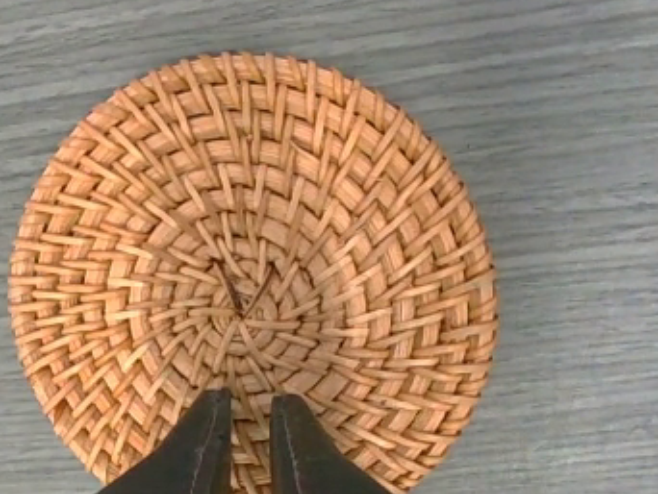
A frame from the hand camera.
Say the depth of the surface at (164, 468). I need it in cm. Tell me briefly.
Roughly 9.7 centimeters.
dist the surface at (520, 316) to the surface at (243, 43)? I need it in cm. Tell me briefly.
roughly 7.7 centimeters
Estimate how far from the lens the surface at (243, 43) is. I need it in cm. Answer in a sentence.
I'd estimate 15.3 centimeters.
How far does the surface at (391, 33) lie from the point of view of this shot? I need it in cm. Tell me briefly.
15.2 centimeters or so.
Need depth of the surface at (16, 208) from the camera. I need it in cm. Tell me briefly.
Around 15.4 centimeters.
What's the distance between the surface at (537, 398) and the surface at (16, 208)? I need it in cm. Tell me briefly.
About 11.5 centimeters apart.
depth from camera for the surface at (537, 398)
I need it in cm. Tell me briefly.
15.5 centimeters or so.
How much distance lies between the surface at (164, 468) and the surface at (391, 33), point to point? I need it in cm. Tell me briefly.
approx 9.6 centimeters
